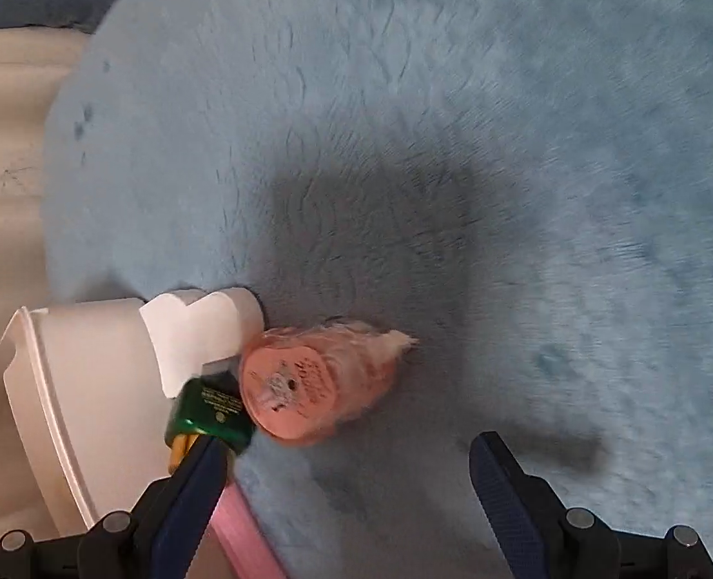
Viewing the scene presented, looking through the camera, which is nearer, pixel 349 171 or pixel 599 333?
pixel 599 333

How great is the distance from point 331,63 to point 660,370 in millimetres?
153

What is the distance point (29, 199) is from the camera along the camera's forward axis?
0.374 m

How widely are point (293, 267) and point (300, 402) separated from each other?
0.171 feet

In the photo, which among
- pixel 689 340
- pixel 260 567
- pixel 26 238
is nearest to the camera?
pixel 689 340

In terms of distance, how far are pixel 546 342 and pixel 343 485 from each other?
0.102 m

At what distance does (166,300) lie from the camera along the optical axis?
0.594 feet

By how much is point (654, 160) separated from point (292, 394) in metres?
0.143

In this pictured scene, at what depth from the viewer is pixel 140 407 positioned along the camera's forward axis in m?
0.197

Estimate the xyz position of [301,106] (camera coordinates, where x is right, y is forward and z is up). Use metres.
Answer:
(-0.021, 0.146, 0.073)

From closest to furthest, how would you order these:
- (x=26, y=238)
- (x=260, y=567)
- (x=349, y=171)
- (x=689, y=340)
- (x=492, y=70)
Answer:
(x=689, y=340), (x=492, y=70), (x=349, y=171), (x=260, y=567), (x=26, y=238)

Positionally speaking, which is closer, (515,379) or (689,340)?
(689,340)

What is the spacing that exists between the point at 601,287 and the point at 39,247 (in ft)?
1.829

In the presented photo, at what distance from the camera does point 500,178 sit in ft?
0.361

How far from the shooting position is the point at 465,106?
0.113m

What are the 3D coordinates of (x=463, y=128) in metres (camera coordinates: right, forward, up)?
(0.033, 0.114, 0.051)

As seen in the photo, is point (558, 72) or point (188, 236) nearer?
point (558, 72)

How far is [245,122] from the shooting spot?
163 mm

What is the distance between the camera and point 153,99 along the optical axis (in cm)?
20.3

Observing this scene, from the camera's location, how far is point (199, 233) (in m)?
0.186

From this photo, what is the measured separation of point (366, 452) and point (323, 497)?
0.124 ft

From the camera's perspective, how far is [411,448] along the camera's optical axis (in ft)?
0.441

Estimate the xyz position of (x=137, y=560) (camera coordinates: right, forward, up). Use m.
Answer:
(-0.043, 0.056, -0.052)
